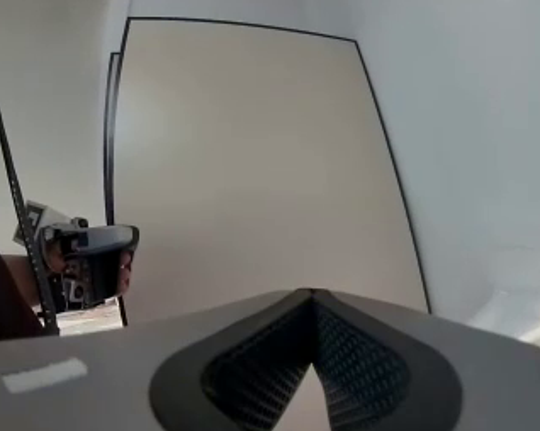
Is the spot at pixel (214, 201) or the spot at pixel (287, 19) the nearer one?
The spot at pixel (214, 201).
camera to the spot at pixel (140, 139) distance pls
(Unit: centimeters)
64.8 centimeters.
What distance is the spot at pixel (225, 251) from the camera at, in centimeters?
67.5 centimeters.
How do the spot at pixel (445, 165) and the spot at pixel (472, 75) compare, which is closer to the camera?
The spot at pixel (472, 75).
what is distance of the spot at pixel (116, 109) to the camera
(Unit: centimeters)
63.8 centimeters.
